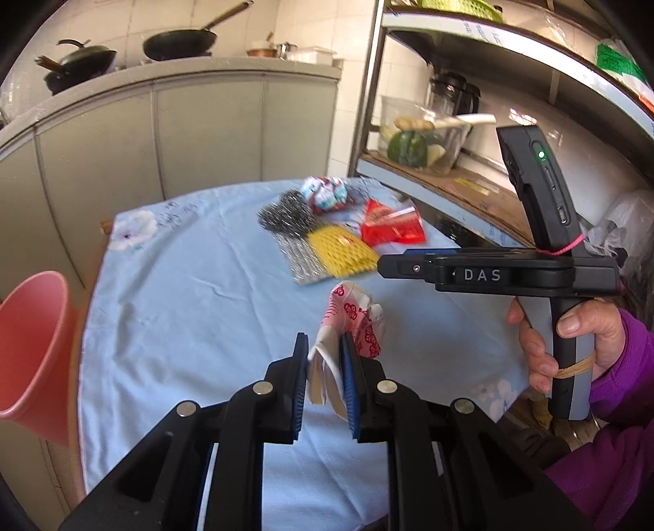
How far does the camera sit from the spot at pixel (521, 305) in m? Use a full sentence.
From the look of it, the spot at pixel (521, 305) is 0.136 m from the camera.
So how far away from us is the spot at pixel (286, 225) in this picture in m? Use a full sentence.
The range from the camera to the spot at pixel (286, 225) is 0.283 m.
Depth-wise, the spot at pixel (139, 335) or the spot at pixel (444, 150): which comes first? Use a full sentence.
For the spot at pixel (139, 335) versus the spot at pixel (444, 150), closer to the camera is the spot at pixel (139, 335).
